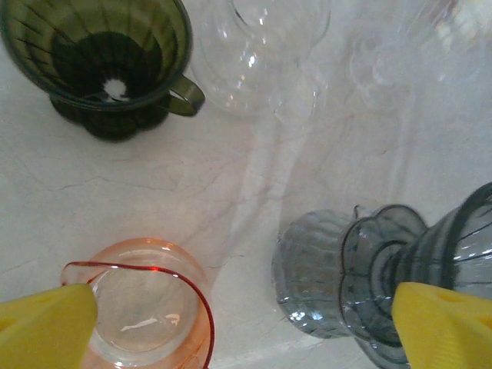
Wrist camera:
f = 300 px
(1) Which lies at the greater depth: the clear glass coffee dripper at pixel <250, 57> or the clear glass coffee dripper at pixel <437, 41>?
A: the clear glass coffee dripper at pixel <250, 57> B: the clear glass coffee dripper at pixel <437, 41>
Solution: B: the clear glass coffee dripper at pixel <437, 41>
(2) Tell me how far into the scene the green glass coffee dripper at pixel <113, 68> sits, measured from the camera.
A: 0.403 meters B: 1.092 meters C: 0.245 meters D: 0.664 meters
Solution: C: 0.245 meters
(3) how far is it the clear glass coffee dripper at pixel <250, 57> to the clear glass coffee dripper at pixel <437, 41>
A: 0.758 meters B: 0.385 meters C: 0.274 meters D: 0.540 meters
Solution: C: 0.274 meters
